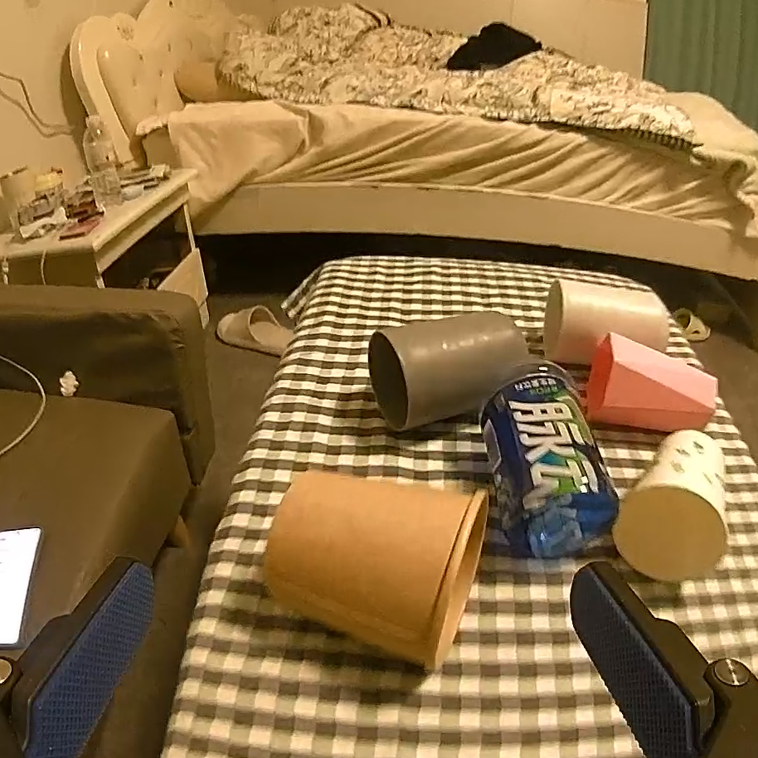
Taking its longest dimension, the grey cup at [442, 366] measures about 11.8 centimeters.
In the real scene, the brown paper cup at [375, 566] and the nightstand at [89, 242] are separated by 89.1 centimeters, point to point.
Width-wise, the grey cup at [442, 366] comes in at 7.1 centimeters.
In the depth comparison of the white printed cup at [674, 507] and the bed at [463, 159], the closer one is the white printed cup.
Of the nightstand and the checkered table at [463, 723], the one sitting further away is the nightstand.
Of the grey cup at [442, 366] and the lit phone, the one nearer the lens is the grey cup.
